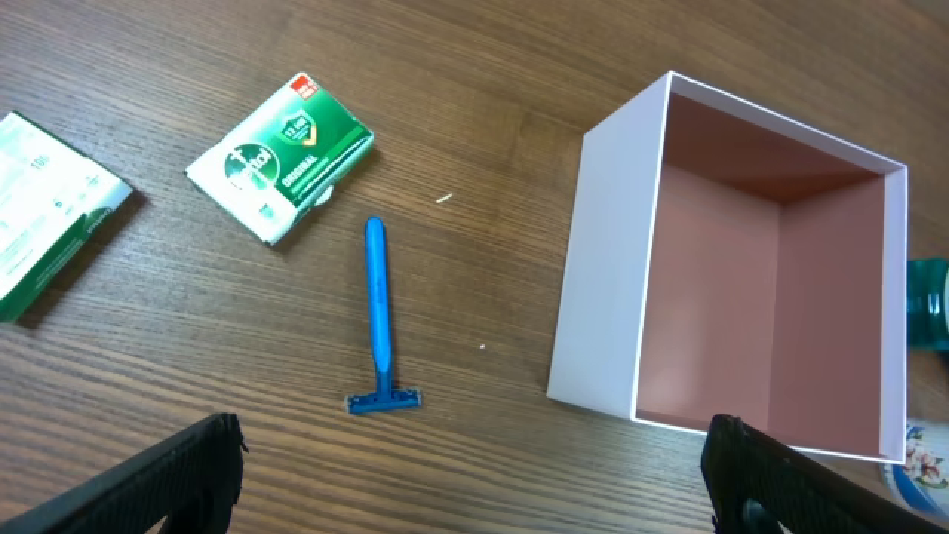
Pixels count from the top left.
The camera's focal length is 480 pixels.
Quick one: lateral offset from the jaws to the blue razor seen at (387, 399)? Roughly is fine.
Left: 5 centimetres.

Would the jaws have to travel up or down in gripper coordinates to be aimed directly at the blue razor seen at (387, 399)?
Down.

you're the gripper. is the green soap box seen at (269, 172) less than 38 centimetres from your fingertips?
Yes.

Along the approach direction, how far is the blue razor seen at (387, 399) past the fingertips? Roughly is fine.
14 centimetres.

